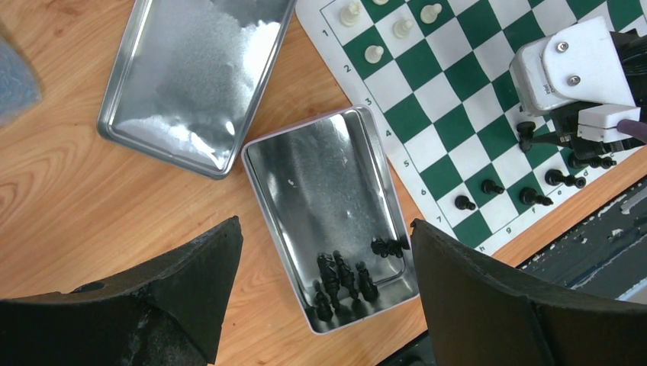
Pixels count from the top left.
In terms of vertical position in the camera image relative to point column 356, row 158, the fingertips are further down.
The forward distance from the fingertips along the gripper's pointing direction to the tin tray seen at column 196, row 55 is 19.3 centimeters.
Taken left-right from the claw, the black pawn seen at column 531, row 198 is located 22.3 centimeters to the right.
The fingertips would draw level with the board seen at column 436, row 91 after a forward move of 20.1 centimeters.
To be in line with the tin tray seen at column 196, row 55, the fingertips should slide 11.7 centimeters to the left.
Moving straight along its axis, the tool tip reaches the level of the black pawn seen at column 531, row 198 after 13.6 centimeters.
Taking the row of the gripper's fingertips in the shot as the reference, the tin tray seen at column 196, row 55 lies above it.
